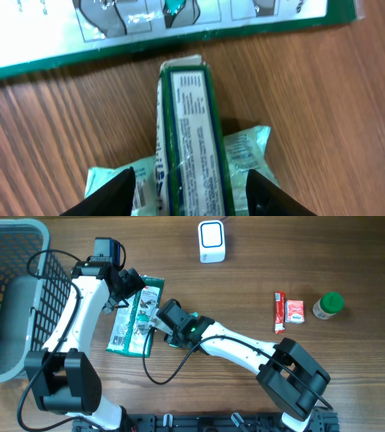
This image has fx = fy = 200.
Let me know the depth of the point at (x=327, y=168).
0.170 m

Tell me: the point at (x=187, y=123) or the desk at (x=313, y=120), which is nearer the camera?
the point at (x=187, y=123)

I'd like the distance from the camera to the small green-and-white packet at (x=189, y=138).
0.093 m

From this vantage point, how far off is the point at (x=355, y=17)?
0.171 m

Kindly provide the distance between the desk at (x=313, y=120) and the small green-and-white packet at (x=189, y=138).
0.129 m

